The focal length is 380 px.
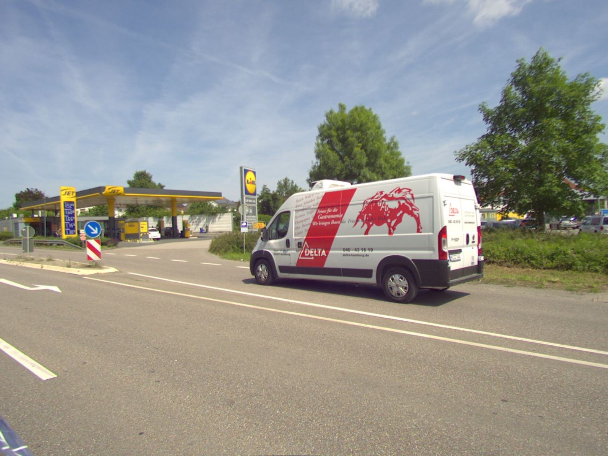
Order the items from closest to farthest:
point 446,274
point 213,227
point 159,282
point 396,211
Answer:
1. point 446,274
2. point 396,211
3. point 159,282
4. point 213,227

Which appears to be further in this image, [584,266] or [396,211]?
[584,266]

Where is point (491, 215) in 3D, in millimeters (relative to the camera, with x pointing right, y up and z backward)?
(3108, 207, -6426)

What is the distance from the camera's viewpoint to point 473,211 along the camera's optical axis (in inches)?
261

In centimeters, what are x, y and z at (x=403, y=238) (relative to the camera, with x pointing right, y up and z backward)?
(192, -19, -743)

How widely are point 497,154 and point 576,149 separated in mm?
3313

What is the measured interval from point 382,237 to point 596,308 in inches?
149

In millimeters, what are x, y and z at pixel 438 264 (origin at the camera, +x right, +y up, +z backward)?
(2412, -640, -6927)

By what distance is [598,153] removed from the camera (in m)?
16.5

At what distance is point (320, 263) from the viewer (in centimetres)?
885

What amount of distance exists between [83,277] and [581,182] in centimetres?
2115

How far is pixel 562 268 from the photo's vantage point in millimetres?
12785

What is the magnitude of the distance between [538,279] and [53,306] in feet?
38.2

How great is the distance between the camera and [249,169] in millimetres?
28953

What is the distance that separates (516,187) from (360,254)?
3376mm

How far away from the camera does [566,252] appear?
43.1 feet

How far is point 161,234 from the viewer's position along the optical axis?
179ft

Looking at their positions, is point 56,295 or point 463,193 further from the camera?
point 56,295

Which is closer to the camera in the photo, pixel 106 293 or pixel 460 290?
pixel 460 290

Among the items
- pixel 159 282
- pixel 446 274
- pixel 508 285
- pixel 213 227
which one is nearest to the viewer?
pixel 508 285

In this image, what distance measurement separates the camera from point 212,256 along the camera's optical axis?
909 inches

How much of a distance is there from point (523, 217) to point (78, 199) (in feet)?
150

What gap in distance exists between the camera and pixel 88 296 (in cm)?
871
